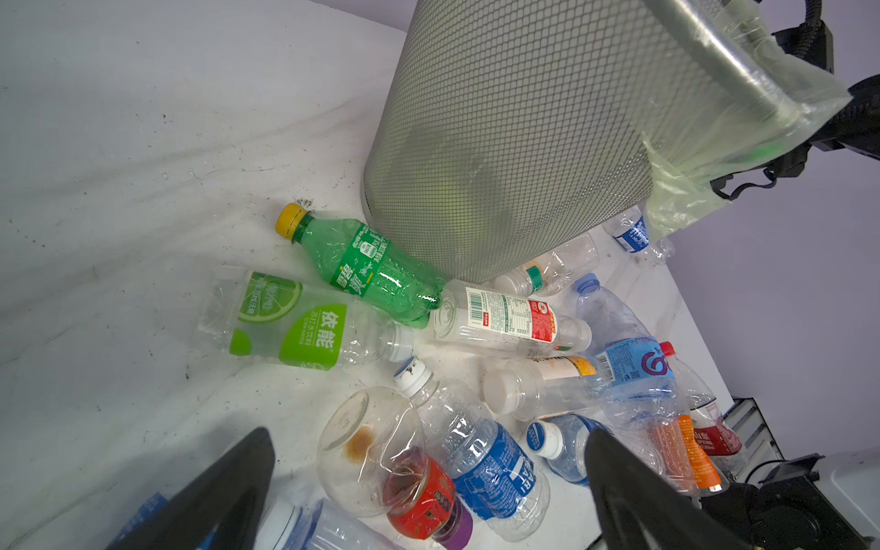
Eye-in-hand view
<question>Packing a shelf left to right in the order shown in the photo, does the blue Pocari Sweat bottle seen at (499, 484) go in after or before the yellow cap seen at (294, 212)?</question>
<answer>after</answer>
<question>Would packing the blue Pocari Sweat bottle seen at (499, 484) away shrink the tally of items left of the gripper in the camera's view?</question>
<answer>no</answer>
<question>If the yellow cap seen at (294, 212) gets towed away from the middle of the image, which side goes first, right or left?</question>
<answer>left</answer>
